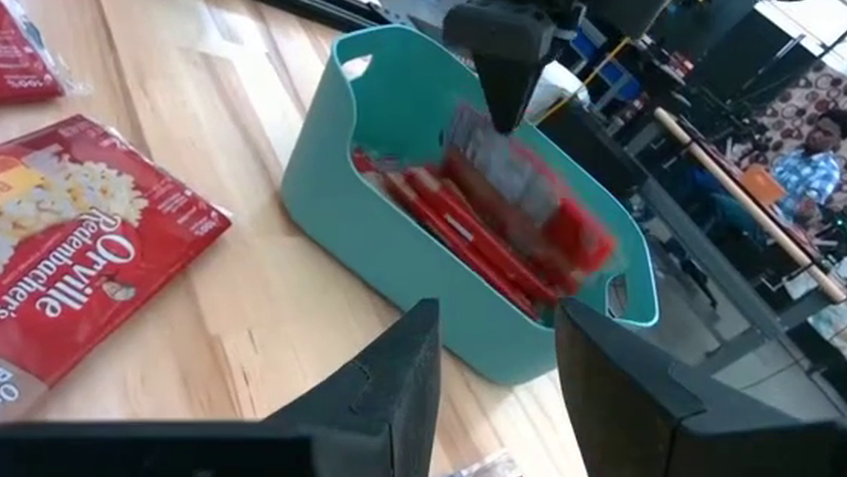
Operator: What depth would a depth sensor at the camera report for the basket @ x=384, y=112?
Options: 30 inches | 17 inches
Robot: 17 inches
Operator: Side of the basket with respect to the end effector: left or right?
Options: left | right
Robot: left
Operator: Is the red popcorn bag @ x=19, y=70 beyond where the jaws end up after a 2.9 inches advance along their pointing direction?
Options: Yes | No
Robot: Yes
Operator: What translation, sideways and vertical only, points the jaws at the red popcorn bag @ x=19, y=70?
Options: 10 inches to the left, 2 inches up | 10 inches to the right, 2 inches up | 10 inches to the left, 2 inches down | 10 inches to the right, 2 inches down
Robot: 10 inches to the left, 2 inches up
